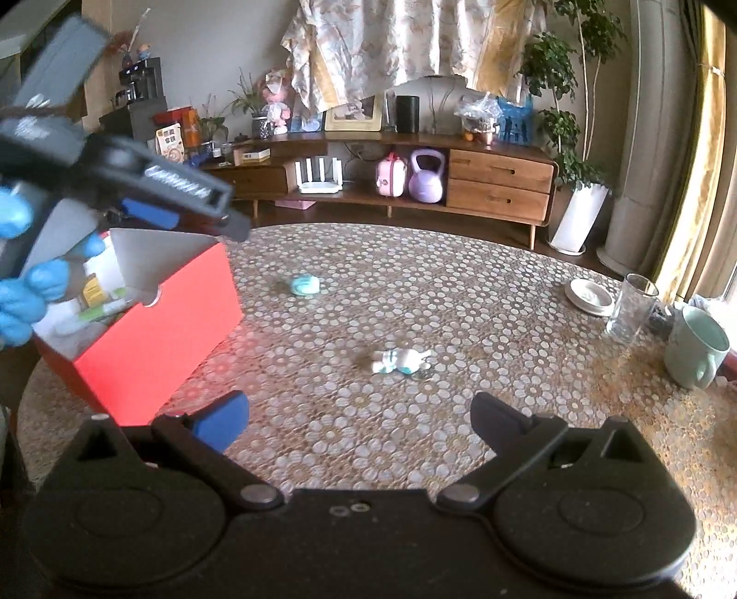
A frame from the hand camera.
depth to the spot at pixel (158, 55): 164.0 cm.
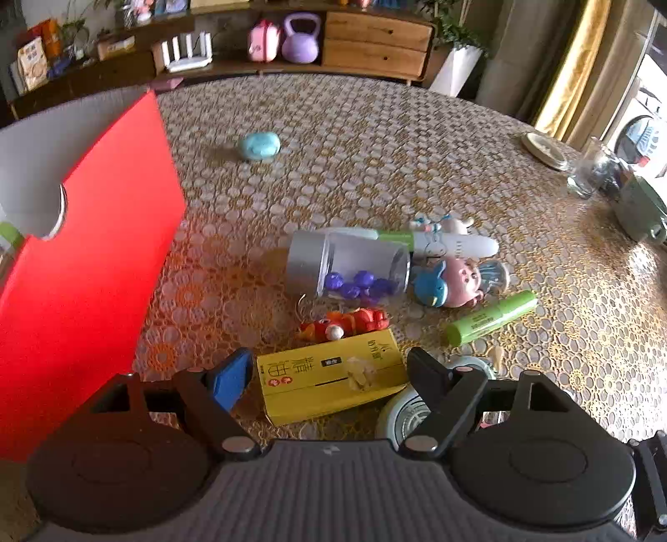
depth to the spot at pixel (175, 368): 16.3 cm.
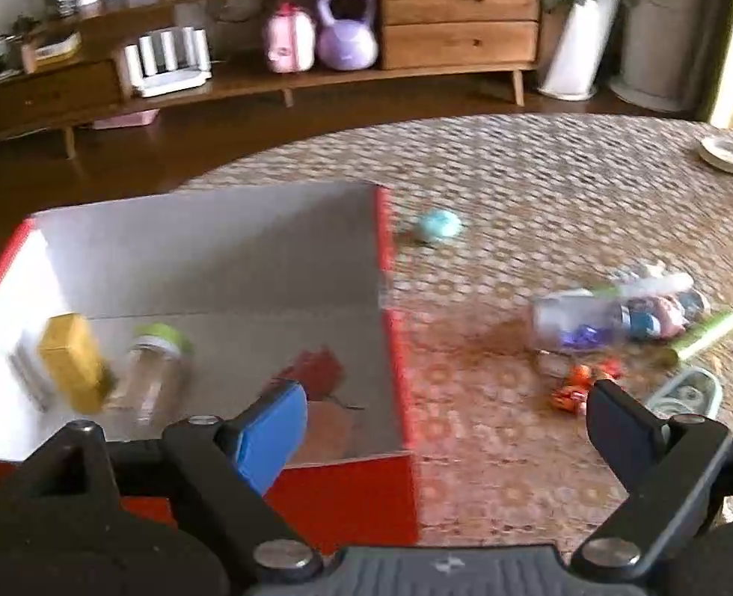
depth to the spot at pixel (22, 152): 180.2 cm.
